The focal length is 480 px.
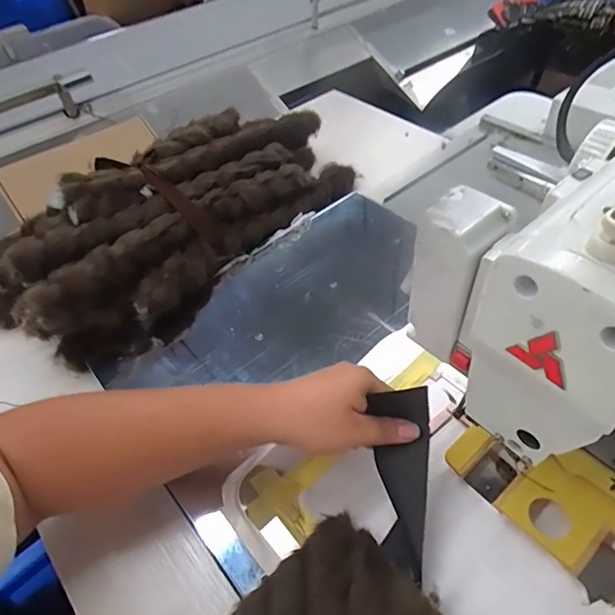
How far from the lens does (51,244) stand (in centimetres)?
55.4

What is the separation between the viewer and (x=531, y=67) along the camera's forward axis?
1.46 metres

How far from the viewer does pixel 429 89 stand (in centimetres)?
133.8

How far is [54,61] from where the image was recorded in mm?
1407

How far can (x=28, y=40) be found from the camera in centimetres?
140.6

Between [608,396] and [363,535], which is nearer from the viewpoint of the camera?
[608,396]

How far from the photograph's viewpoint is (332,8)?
133.8 cm

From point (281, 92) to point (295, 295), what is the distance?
0.89m

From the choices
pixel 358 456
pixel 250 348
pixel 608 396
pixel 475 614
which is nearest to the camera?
pixel 608 396

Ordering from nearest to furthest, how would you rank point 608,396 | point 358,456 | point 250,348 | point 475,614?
point 608,396 → point 475,614 → point 358,456 → point 250,348

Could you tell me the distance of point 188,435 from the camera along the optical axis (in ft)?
1.31

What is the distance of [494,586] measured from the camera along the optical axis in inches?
15.01

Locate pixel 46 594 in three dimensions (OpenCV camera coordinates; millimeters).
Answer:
(-293, 322, 533)

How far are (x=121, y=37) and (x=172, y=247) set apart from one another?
1.08 m

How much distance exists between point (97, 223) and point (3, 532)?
36.1 centimetres

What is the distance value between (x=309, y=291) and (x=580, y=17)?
1325mm

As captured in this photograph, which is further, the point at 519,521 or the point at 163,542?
the point at 163,542

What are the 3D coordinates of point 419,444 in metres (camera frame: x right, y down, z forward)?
(0.095, 0.116, 0.405)

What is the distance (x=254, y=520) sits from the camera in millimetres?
424

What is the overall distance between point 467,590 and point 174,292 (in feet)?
1.43

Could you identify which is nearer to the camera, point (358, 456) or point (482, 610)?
point (482, 610)

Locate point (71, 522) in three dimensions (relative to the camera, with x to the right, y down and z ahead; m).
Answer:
(-0.216, 0.197, 0.434)

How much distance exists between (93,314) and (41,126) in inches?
29.46
